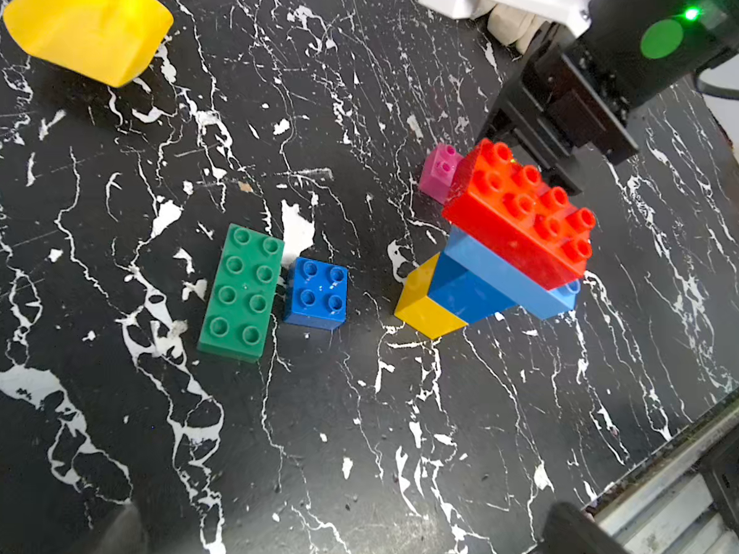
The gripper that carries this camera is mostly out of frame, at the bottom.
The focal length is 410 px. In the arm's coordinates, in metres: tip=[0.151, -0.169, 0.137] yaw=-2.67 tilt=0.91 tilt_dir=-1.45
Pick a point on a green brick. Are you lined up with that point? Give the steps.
Green brick: at (233, 335)
Where the gripper would land if it went straight down: (241, 493)
Error right in the image ~ -0.013 m
Error up in the image ~ 0.069 m
Image right, in the arm's axes = (cos(yaw), sin(yaw)) = (cos(-2.67), sin(-2.67)) = (-0.891, -0.454)
Image up, in the arm's axes = (-sin(yaw), cos(yaw)) = (0.454, -0.891)
Move = error right * image right + error up * image up = -0.013 * (-0.891, -0.454) + 0.069 * (0.454, -0.891) = (0.043, -0.056) m
Target = tip + move = (0.151, -0.169) + (0.043, -0.056) = (0.194, -0.225) m
Length of the move = sqrt(0.043**2 + (-0.056)**2) = 0.071 m
Lined up (within 0.02 m)? 0.071 >= 0.02, so no
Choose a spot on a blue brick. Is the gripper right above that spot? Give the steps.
Blue brick: at (316, 289)
Where the gripper would land if it went straight down: (241, 493)
Error right in the image ~ 0.029 m
Error up in the image ~ 0.098 m
Image right, in the arm's axes = (cos(yaw), sin(yaw)) = (cos(-2.67), sin(-2.67)) = (-0.891, -0.454)
Image up, in the arm's axes = (-sin(yaw), cos(yaw)) = (0.454, -0.891)
Move = error right * image right + error up * image up = 0.029 * (-0.891, -0.454) + 0.098 * (0.454, -0.891) = (0.019, -0.100) m
Target = tip + move = (0.151, -0.169) + (0.019, -0.100) = (0.170, -0.269) m
Length of the move = sqrt(0.019**2 + (-0.100)**2) = 0.102 m
Lined up (within 0.02 m)? 0.102 >= 0.02, so no
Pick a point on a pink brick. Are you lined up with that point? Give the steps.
Pink brick: at (443, 157)
Where the gripper would land if it went straight down: (241, 493)
Error right in the image ~ 0.120 m
Error up in the image ~ 0.205 m
Image right, in the arm's axes = (cos(yaw), sin(yaw)) = (cos(-2.67), sin(-2.67)) = (-0.891, -0.454)
Image up, in the arm's axes = (-sin(yaw), cos(yaw)) = (0.454, -0.891)
Move = error right * image right + error up * image up = 0.120 * (-0.891, -0.454) + 0.205 * (0.454, -0.891) = (-0.014, -0.237) m
Target = tip + move = (0.151, -0.169) + (-0.014, -0.237) = (0.137, -0.406) m
Length of the move = sqrt((-0.014)**2 + (-0.237)**2) = 0.237 m
Lined up (within 0.02 m)? 0.237 >= 0.02, so no
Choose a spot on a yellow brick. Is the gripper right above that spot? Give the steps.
Yellow brick: at (419, 309)
Where the gripper would land if it went straight down: (241, 493)
Error right in the image ~ 0.093 m
Error up in the image ~ 0.094 m
Image right, in the arm's axes = (cos(yaw), sin(yaw)) = (cos(-2.67), sin(-2.67)) = (-0.891, -0.454)
Image up, in the arm's axes = (-sin(yaw), cos(yaw)) = (0.454, -0.891)
Move = error right * image right + error up * image up = 0.093 * (-0.891, -0.454) + 0.094 * (0.454, -0.891) = (-0.040, -0.126) m
Target = tip + move = (0.151, -0.169) + (-0.040, -0.126) = (0.111, -0.295) m
Length of the move = sqrt((-0.040)**2 + (-0.126)**2) = 0.132 m
Lined up (within 0.02 m)? 0.132 >= 0.02, so no
